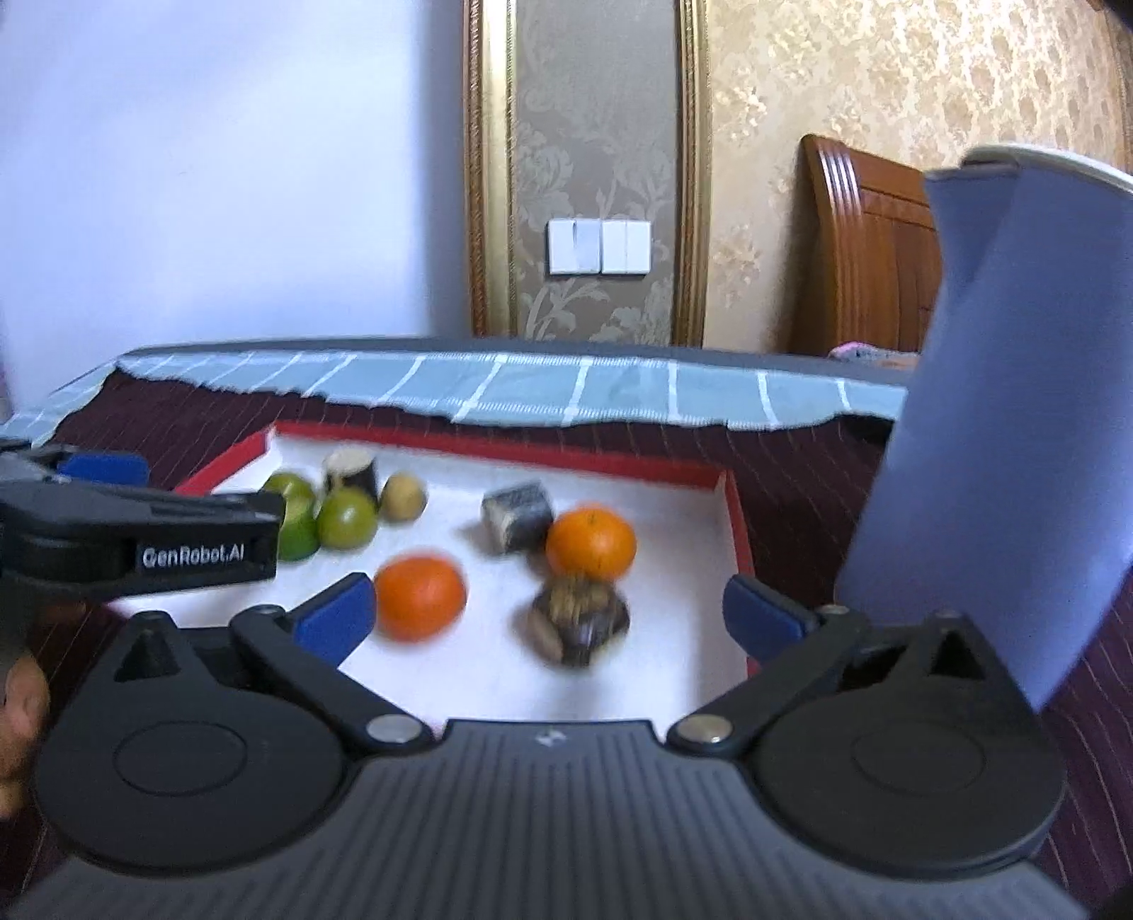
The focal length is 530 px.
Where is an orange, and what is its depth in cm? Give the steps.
Pixel: (592, 541)
Endpoints: (547, 535), (636, 547)
Size in pixels = √((636 − 547)² + (547 − 535)²) = 90 px
Real size ≈ 4.2 cm
Depth = focal length × real size / size in pixels = 530 × 4.2 / 90 = 24.7 cm
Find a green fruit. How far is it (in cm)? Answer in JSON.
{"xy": [348, 515], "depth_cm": 26.6}
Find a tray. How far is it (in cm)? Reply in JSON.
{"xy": [678, 659], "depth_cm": 21.1}
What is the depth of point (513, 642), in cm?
22.2
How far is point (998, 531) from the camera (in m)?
0.135
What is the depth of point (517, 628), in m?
0.228
